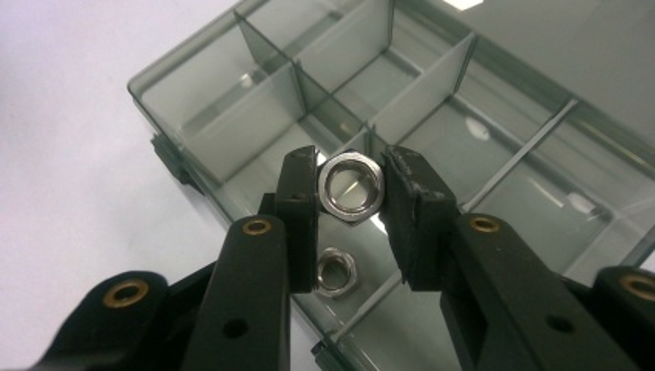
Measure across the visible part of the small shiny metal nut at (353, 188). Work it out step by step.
Actual size ≈ 2.0 cm
Edge pixels: (321, 170), (380, 203)
Size in the image = √((380 - 321)² + (203 - 170)²) = 68 px
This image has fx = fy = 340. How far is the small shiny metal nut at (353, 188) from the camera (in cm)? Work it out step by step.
Depth = focal length × actual size / size in the image = 340 × 2.0 / 68 = 10.0 cm
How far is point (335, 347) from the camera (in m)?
0.111
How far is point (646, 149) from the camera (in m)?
0.121
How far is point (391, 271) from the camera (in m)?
0.153
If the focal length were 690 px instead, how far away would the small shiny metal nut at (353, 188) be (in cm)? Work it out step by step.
Depth = focal length × actual size / size in the image = 690 × 2.0 / 68 = 20.3 cm
